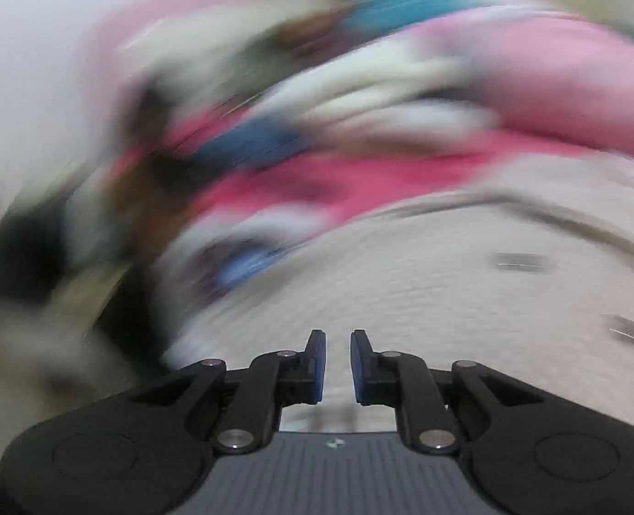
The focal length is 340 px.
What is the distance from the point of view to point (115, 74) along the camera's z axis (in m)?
0.832

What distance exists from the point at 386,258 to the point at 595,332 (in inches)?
5.41

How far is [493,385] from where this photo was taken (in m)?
0.072

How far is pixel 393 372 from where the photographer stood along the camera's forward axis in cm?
9.1

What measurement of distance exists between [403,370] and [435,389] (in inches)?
0.52

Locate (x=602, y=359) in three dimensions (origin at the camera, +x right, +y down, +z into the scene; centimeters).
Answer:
(14.1, 5.1, 11.8)

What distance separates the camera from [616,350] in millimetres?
117

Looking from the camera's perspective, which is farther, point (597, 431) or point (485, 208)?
point (485, 208)

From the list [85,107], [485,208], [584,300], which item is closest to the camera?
[584,300]

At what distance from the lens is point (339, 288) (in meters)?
0.211

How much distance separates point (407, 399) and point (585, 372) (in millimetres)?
122

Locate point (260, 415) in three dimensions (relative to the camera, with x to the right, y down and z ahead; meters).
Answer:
(-0.012, 0.032, 0.063)

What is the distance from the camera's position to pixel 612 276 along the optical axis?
0.145 meters

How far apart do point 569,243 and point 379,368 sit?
0.170 metres

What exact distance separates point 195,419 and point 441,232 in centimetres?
19.5

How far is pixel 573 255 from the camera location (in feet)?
0.548

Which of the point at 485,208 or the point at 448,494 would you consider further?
the point at 485,208

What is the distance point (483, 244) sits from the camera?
0.198 m

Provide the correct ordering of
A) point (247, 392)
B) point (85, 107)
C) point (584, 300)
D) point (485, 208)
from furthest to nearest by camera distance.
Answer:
point (85, 107)
point (485, 208)
point (584, 300)
point (247, 392)

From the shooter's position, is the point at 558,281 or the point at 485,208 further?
the point at 485,208

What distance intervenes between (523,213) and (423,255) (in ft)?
0.269

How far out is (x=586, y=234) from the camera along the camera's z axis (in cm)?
17.3

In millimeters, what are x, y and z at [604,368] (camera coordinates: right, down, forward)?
(140, 55, 115)
